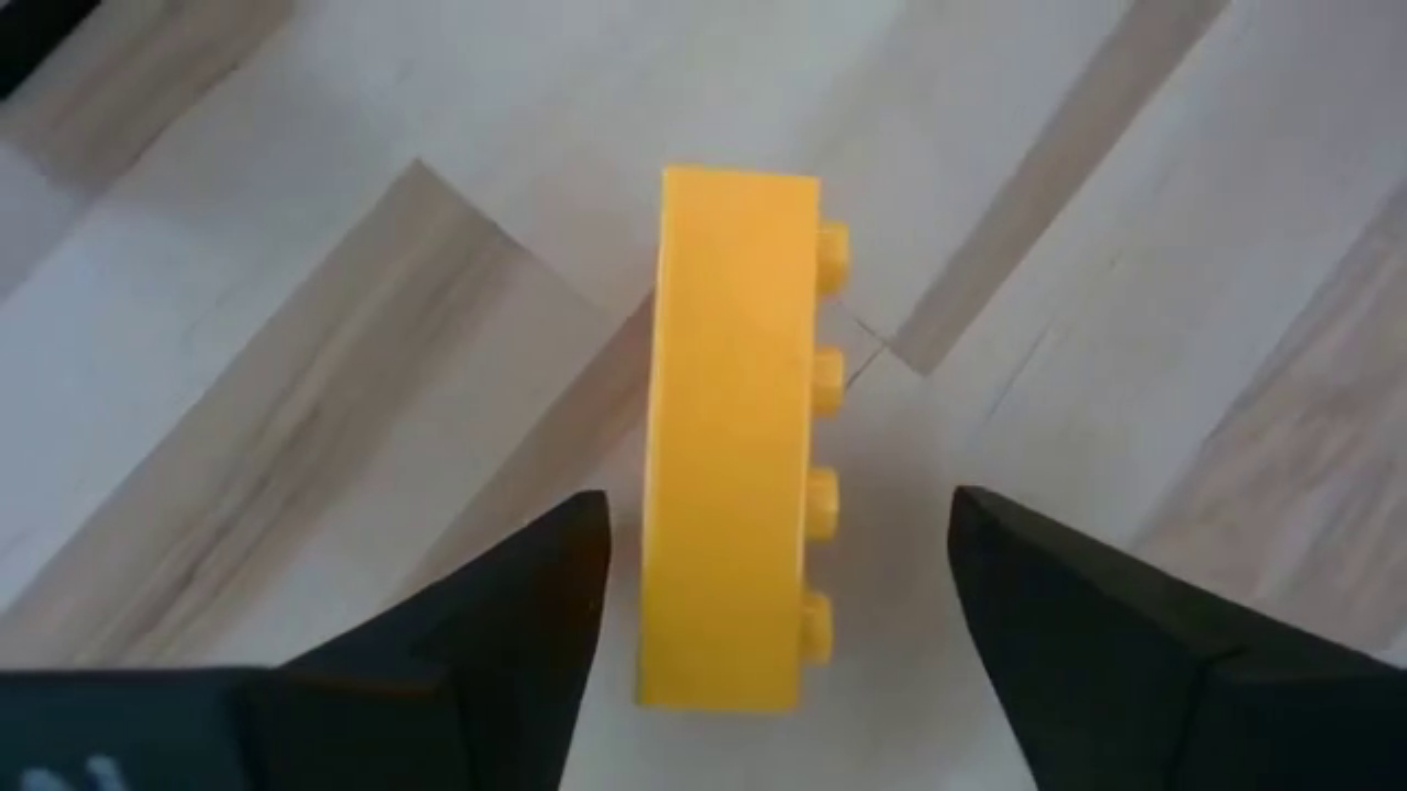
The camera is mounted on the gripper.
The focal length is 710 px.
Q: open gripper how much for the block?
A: 1.9 cm
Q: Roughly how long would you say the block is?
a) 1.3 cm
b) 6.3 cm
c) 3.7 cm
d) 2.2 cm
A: b
